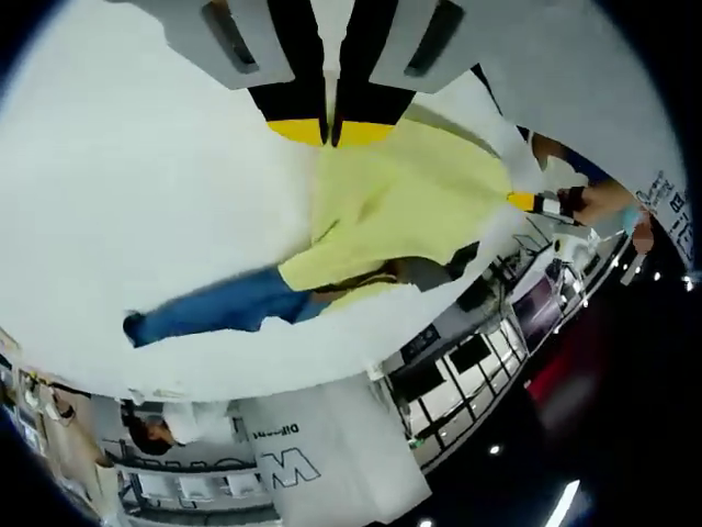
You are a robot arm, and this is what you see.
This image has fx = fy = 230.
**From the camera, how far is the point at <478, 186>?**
27.5 centimetres.

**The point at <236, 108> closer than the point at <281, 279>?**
Yes.

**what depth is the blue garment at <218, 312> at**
28.4 centimetres.

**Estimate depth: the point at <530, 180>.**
37.4 centimetres.

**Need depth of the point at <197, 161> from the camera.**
15.4 centimetres.

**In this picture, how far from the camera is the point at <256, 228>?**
22.8 centimetres.

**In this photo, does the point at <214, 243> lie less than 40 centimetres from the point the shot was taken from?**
Yes.

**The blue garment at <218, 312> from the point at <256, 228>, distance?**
14.4 centimetres.

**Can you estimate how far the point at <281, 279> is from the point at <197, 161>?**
17.1 centimetres.

